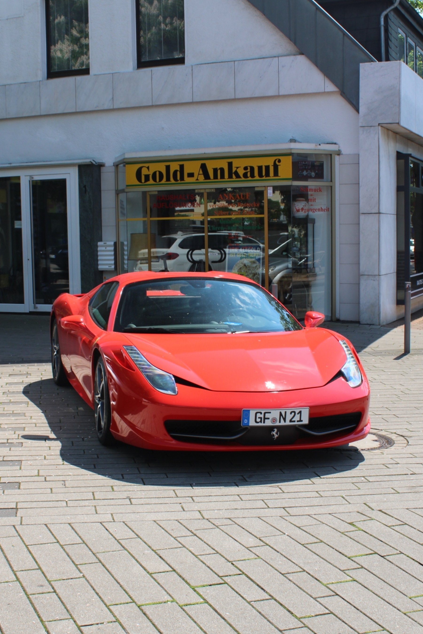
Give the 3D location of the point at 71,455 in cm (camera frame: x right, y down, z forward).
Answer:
(-101, 99, 593)

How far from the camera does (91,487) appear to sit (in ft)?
16.7

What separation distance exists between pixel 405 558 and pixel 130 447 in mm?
2752

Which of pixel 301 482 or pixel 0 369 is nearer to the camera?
pixel 301 482

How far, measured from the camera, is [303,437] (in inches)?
219

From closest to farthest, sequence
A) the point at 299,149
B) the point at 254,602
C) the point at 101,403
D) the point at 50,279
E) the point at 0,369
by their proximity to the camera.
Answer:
the point at 254,602
the point at 101,403
the point at 0,369
the point at 299,149
the point at 50,279

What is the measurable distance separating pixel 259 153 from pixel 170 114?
2.38 m

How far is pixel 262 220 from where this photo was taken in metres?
13.8

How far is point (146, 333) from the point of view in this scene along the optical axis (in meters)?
6.39

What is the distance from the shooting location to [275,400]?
5.44 metres

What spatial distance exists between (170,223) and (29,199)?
10.7 feet

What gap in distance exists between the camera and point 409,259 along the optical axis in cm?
1538

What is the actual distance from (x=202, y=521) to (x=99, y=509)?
2.01 feet

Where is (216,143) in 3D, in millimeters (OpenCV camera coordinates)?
(81, -3075, 14627)

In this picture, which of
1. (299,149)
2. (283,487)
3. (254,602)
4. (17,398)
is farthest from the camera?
(299,149)

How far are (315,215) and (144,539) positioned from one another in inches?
407

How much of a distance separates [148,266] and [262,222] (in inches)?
94.9

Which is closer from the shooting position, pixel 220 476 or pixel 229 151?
pixel 220 476

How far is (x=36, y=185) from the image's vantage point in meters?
16.0

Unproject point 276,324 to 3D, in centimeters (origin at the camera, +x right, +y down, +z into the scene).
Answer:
(53, 6, 676)

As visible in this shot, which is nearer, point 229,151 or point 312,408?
point 312,408

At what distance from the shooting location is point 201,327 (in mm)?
6528

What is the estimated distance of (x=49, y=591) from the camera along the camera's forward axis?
350cm
